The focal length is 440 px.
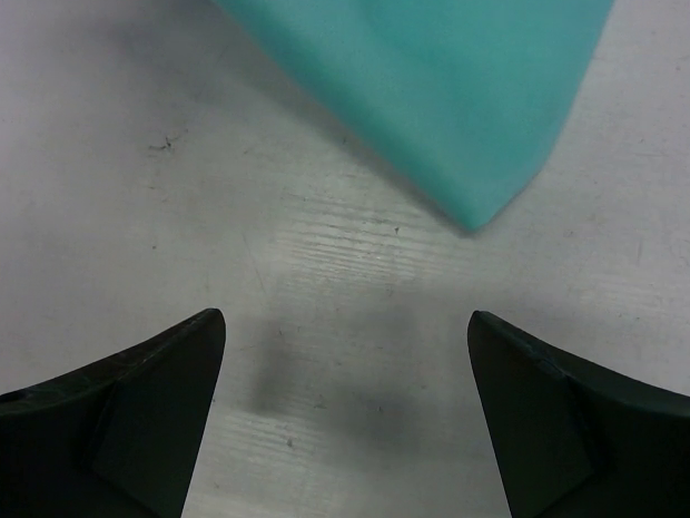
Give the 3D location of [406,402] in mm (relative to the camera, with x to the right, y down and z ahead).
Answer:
(25, 59, 179)

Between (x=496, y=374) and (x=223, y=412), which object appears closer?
(x=496, y=374)

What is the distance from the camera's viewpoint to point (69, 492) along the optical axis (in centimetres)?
7.0

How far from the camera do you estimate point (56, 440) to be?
0.217 feet

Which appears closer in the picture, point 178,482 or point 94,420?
point 94,420

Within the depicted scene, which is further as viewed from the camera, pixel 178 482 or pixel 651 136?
pixel 651 136

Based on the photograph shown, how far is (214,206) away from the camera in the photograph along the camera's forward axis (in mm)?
191

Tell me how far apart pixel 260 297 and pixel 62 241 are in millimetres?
95

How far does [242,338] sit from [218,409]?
0.103ft

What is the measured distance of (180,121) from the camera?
0.641 ft

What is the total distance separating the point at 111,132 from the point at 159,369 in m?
0.142

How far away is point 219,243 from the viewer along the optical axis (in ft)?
0.623

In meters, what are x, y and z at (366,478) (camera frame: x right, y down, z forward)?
(0.009, 0.089, 0.178)

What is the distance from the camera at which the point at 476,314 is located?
138 millimetres

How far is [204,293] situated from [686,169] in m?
0.207

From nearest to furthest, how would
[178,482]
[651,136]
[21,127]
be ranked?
1. [178,482]
2. [651,136]
3. [21,127]

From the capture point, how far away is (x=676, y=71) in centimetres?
18.0

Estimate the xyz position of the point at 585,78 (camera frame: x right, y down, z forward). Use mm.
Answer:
(102, -76, 183)

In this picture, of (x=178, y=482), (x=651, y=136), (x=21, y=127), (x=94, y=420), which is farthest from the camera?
(x=21, y=127)

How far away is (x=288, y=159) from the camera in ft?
0.624

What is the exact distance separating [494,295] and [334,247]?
69mm

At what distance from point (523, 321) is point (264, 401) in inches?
4.41

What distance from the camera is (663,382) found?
17.2cm
